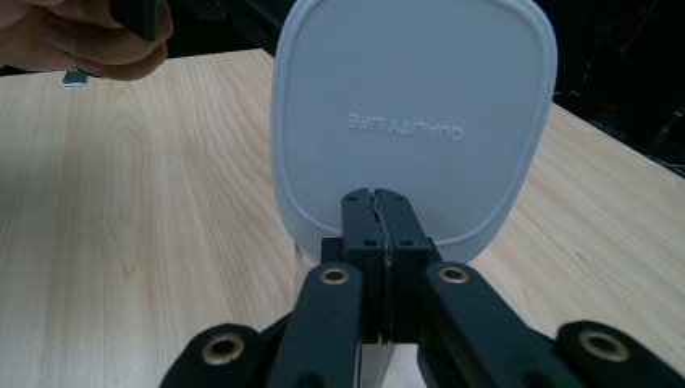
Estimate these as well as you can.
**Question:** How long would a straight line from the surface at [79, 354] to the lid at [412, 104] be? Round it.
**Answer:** ~21 cm

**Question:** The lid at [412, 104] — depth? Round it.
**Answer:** ~9 cm

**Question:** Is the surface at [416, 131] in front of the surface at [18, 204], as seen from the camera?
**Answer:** Yes

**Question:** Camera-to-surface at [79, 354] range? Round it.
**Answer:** ~18 cm

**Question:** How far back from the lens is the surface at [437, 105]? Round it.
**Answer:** ~9 cm

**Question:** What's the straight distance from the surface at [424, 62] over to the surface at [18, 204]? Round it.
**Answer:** ~31 cm

